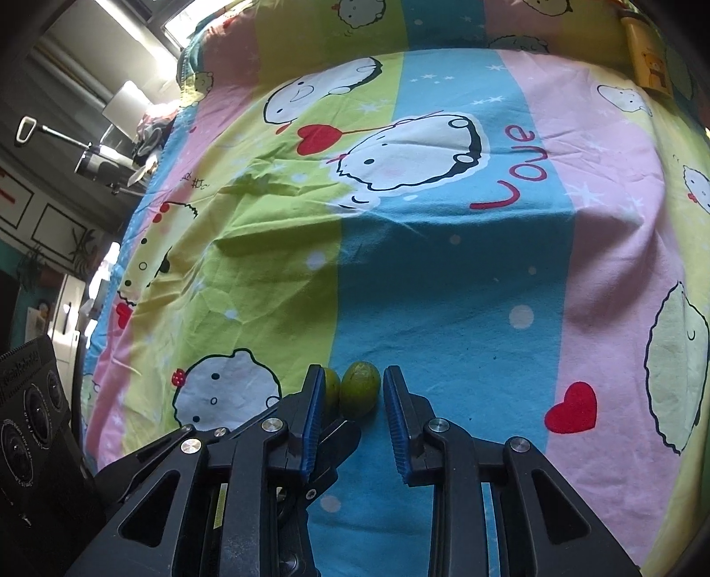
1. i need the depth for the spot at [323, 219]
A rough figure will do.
It's roughly 0.14 metres from the lens.
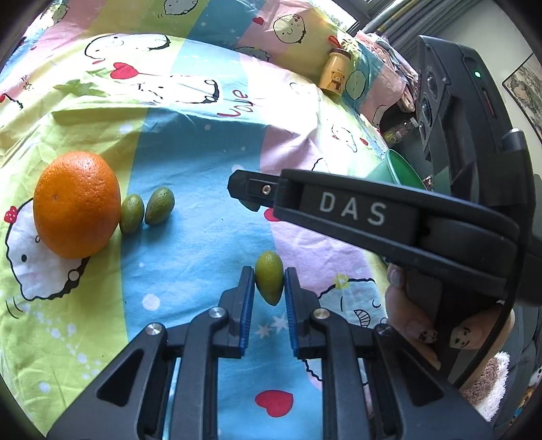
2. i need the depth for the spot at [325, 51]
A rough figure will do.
It's roughly 0.40 metres from the lens.
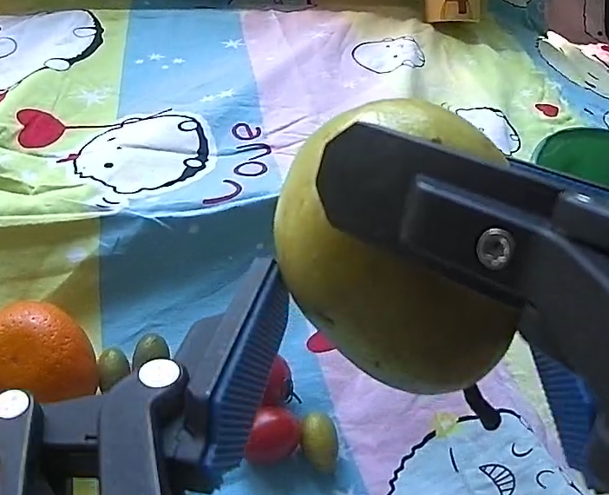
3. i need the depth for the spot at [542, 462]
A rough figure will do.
It's roughly 0.22 metres from the lens.
